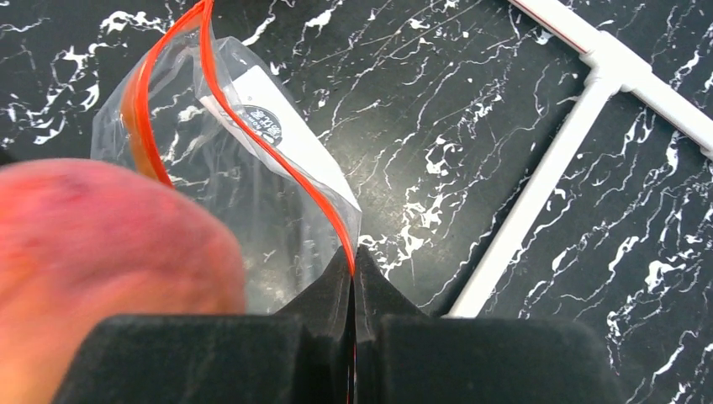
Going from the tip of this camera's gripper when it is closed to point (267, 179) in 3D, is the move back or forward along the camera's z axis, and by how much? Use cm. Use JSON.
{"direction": "forward", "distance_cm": 21.9}

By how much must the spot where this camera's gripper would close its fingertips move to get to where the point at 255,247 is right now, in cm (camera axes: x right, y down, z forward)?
(-9.4, 2.4, 21.5)

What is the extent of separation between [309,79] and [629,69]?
0.339 meters

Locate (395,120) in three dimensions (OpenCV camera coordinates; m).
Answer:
(0.040, -0.089, 0.384)

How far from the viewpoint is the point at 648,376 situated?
1.440ft

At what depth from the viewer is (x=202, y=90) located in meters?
0.360

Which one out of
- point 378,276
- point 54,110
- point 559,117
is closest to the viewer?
point 378,276

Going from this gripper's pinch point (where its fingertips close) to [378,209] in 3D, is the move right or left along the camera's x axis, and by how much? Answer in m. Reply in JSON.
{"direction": "right", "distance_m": 0.031}

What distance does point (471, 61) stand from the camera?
0.393 metres

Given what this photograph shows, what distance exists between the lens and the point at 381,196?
1.262ft

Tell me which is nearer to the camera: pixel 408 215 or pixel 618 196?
pixel 408 215

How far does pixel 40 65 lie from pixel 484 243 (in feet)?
1.554

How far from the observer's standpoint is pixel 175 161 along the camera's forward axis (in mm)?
355

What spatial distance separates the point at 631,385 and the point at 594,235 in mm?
192

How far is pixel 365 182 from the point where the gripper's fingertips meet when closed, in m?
0.237

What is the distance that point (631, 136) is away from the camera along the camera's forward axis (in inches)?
16.66

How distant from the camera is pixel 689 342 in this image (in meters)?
0.445

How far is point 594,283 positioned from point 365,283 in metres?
0.430

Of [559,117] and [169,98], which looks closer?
[169,98]

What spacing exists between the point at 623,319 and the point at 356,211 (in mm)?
349

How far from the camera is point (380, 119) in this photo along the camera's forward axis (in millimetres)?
382

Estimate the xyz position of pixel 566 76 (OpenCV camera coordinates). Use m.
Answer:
(0.236, -0.146, 0.408)

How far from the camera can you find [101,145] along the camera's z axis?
13.61 inches

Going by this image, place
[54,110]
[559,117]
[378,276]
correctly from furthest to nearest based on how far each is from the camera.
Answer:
[559,117], [54,110], [378,276]

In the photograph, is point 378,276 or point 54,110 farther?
point 54,110

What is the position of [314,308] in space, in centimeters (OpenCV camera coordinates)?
(-1.0, 2.4, 8.4)

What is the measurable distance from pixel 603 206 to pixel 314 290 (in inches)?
17.41
